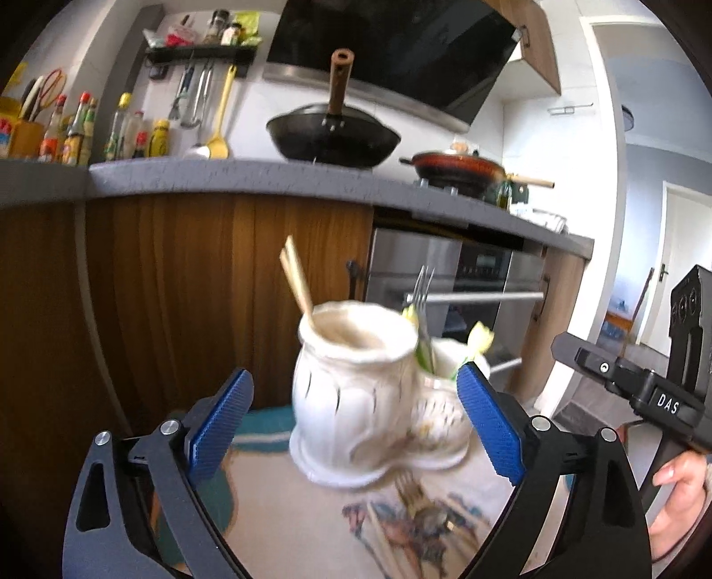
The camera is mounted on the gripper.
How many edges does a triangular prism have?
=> Nine edges
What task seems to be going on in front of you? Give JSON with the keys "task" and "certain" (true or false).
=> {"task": "possibly picking up or placing utensils at the white holder between the gripper's fingers", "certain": false}
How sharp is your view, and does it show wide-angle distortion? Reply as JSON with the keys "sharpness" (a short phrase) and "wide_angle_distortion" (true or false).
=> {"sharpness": "somewhat soft, with some blur", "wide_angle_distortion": true}
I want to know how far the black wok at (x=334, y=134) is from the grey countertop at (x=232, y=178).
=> 31.7 cm
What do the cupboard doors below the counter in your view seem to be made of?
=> They seem to be made of wood or a wood-effect board with a brown grain.
